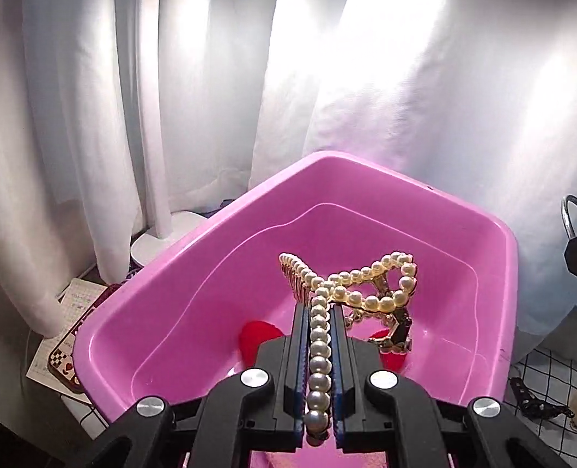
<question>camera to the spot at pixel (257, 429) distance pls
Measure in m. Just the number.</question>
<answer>0.065</answer>
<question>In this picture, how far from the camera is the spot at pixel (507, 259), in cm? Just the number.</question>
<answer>26.5</answer>
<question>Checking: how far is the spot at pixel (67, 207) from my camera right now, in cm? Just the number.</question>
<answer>39.4</answer>
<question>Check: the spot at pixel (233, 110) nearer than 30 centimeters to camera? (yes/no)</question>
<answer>no</answer>
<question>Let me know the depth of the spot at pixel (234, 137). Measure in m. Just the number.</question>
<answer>0.529</answer>
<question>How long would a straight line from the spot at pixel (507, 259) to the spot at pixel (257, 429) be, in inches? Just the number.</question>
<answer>11.5</answer>
